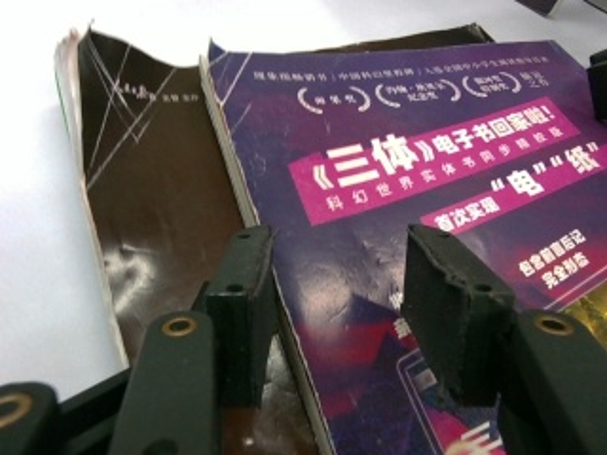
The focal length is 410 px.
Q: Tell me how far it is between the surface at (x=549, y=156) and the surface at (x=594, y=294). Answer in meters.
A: 0.060 meters
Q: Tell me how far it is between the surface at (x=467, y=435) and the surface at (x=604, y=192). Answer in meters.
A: 0.111 meters
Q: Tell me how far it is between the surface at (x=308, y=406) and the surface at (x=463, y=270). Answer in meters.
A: 0.053 meters
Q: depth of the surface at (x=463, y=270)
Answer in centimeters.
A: 7.4 centimeters
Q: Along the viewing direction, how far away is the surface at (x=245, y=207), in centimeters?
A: 12.5 centimeters
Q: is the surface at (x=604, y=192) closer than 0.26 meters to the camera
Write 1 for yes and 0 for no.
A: 1
